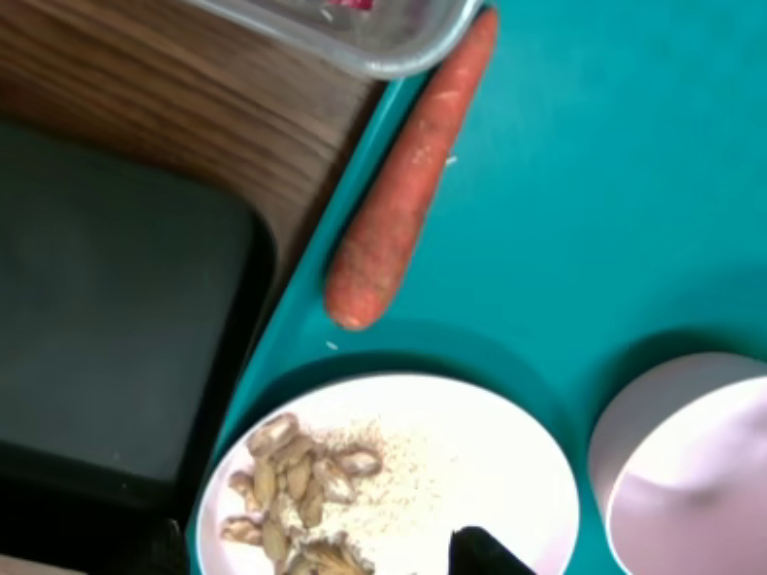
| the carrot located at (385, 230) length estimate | 12.8 centimetres |
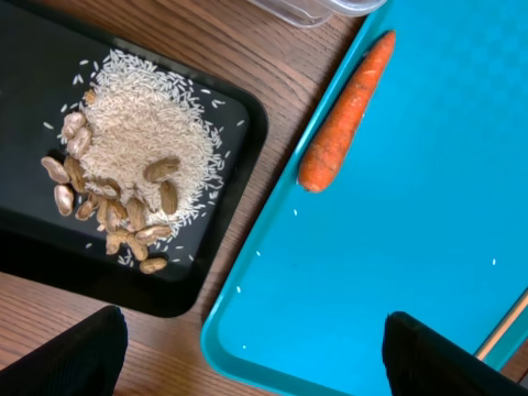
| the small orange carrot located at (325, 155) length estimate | 12.1 centimetres |
